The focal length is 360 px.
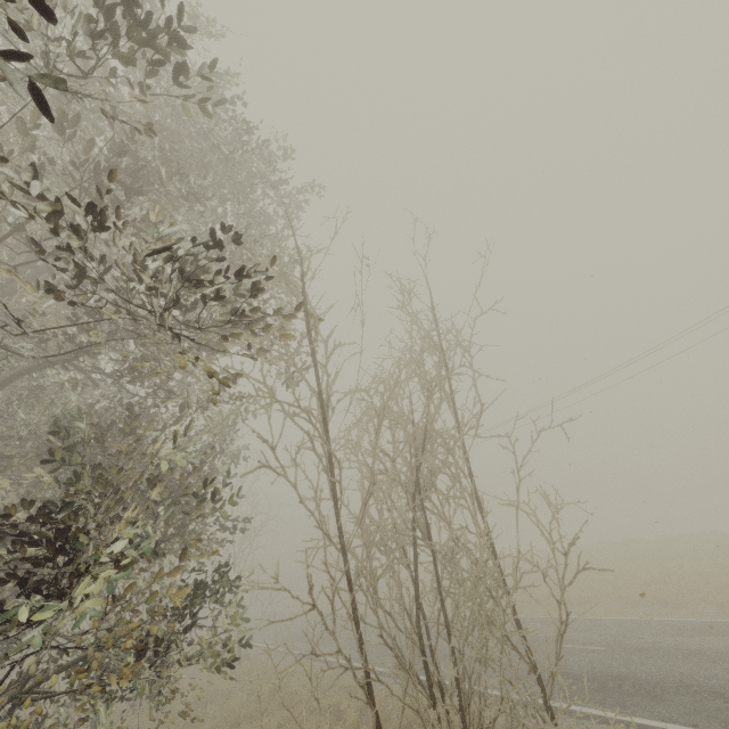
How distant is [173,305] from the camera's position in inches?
140

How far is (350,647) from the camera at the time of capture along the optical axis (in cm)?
1939

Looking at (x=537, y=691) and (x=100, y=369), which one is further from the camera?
(x=537, y=691)

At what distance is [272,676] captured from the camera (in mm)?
17047

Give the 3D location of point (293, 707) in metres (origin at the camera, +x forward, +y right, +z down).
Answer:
(14.30, -2.79, 13.47)

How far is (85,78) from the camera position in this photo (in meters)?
3.37

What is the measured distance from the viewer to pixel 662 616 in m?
14.6

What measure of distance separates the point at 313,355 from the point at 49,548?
13.3ft

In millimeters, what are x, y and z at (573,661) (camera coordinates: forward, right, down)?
(11977, 6868, 9750)

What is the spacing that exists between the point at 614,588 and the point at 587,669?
10690mm

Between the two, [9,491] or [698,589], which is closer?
[9,491]

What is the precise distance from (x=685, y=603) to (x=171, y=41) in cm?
2361

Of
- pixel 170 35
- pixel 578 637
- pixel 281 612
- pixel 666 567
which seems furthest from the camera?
pixel 281 612

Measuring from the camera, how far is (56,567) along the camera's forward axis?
4.51 m

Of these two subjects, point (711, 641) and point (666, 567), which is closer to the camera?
point (711, 641)

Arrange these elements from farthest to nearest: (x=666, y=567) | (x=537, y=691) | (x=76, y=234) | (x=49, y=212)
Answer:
(x=666, y=567), (x=537, y=691), (x=76, y=234), (x=49, y=212)

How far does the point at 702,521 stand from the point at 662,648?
34.6 m

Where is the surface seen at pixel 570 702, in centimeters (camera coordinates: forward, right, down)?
(553, 312, 512)

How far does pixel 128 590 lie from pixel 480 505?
592cm

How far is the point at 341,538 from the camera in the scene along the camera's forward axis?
580 centimetres

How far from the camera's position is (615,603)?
1728 centimetres
